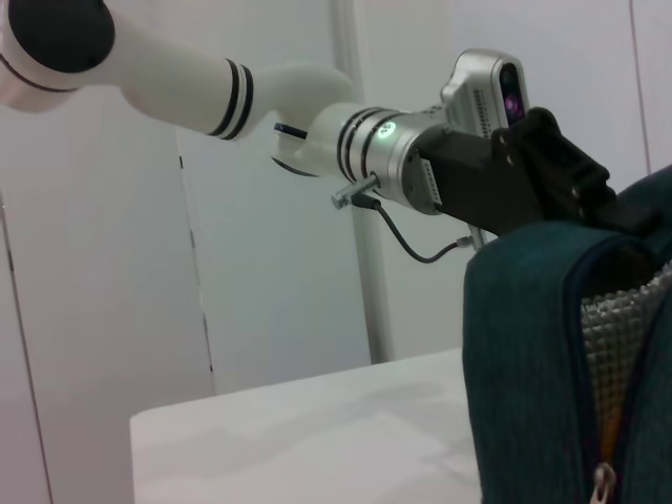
Q1. Is the camera closer to the point at (379, 342) than to the point at (233, 466)?
A1. no

Q2. From the camera, how far is the point at (395, 278)?
A2. ~1.31 meters

Q3. What's the 3D distance the point at (334, 340) to the point at (233, 466)?
A3. ~0.91 meters

Q4. More than 0.5 meters between the camera and the point at (77, 307)?
A4. yes

Q5. Measure the point at (167, 222) to the point at (395, 278), straight line.
A5. ~0.50 meters

Q6. Give me the depth of the point at (334, 340).
A6. ~1.45 meters

Q7. Depth estimate for the point at (167, 222), please.
A7. ~1.37 meters

Q8. the depth at the point at (354, 344)?
A8. ~1.45 meters

